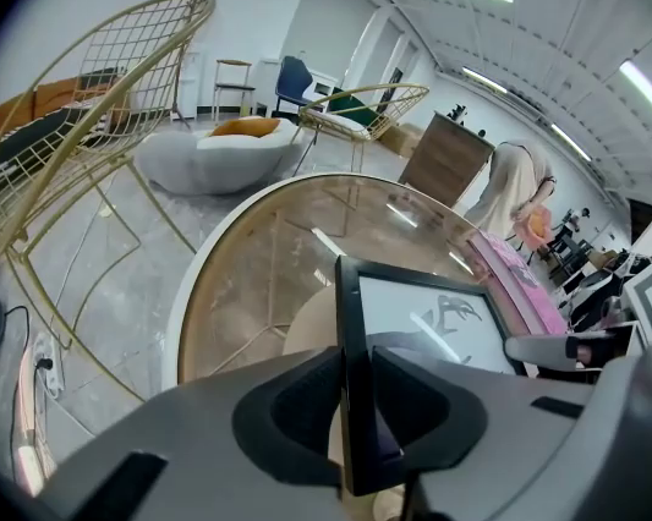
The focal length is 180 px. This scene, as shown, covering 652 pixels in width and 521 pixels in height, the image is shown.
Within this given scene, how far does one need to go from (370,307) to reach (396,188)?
32.5cm

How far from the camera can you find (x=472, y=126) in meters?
3.334

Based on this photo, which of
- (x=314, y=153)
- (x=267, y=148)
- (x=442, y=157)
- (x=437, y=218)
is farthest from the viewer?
(x=314, y=153)

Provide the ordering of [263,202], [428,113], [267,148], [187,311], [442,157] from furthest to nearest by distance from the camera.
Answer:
[428,113]
[442,157]
[267,148]
[263,202]
[187,311]

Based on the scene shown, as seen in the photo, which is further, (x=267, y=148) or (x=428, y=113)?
(x=428, y=113)

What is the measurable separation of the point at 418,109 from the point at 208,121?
5.456 meters

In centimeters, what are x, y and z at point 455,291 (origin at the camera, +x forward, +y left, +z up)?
(13.9, -11.4, -2.9)

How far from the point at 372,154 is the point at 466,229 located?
101.95 inches

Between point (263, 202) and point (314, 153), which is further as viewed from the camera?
point (314, 153)

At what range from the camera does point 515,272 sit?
218 millimetres

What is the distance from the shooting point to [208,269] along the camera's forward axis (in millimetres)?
137

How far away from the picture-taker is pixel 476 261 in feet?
0.925

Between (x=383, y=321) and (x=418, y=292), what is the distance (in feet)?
0.132

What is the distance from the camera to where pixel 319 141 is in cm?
207.8

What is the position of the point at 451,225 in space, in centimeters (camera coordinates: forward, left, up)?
(37.0, -29.5, 8.3)

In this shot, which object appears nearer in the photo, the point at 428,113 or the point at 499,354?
the point at 499,354

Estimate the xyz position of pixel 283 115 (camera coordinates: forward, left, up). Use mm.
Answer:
(2405, 721, 2206)

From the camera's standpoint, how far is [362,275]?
5.12 inches

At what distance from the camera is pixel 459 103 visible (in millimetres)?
3279

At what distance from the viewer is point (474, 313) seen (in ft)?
0.435

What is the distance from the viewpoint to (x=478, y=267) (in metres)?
0.275

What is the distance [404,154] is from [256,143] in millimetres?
3644

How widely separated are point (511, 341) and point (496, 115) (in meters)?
6.234
